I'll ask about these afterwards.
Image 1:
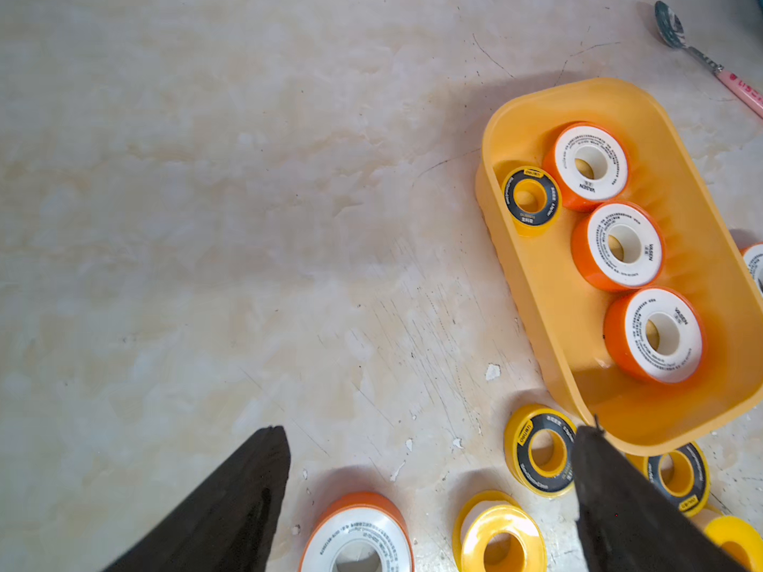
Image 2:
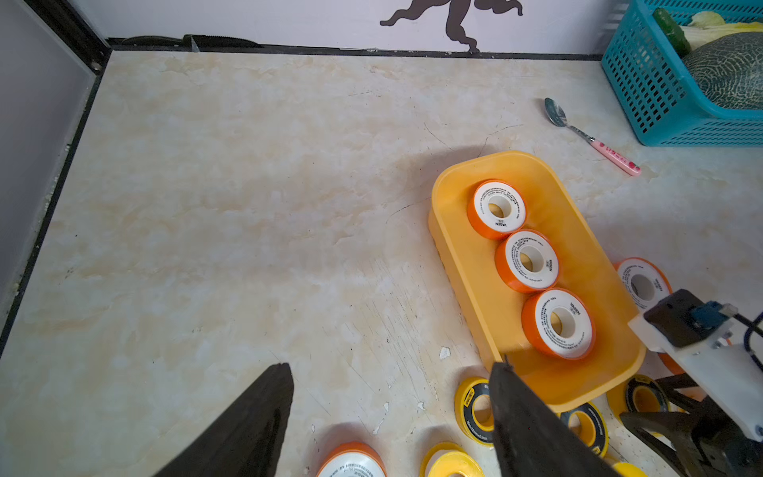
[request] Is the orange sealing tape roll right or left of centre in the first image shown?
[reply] right
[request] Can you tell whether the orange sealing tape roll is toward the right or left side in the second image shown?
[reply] right
